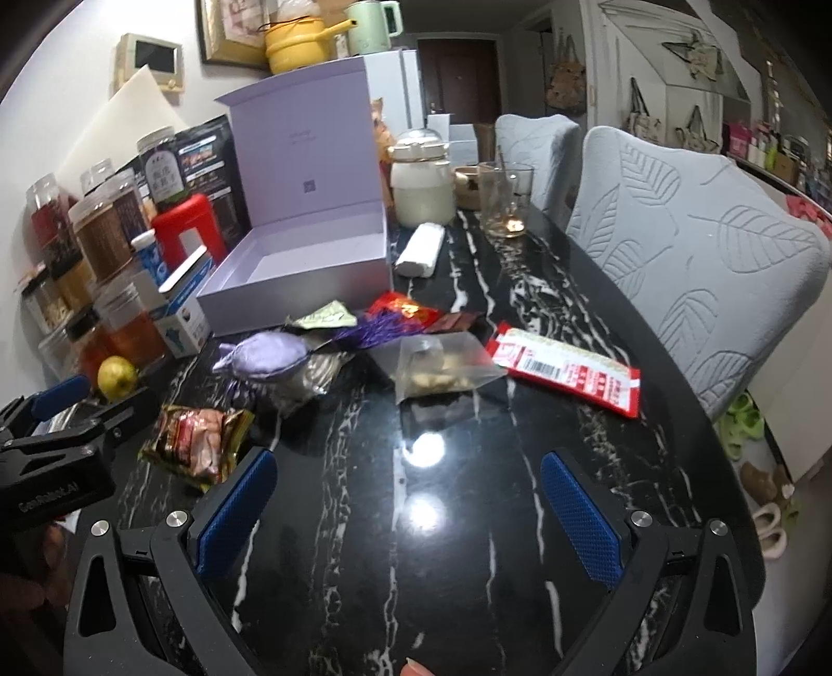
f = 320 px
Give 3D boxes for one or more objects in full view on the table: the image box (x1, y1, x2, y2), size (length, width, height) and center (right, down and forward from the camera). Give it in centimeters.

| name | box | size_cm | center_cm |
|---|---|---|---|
| clear plastic pouch | [371, 332, 507, 404] | [8.3, 4.8, 4.5] | [1.5, 2.0, 23.2] |

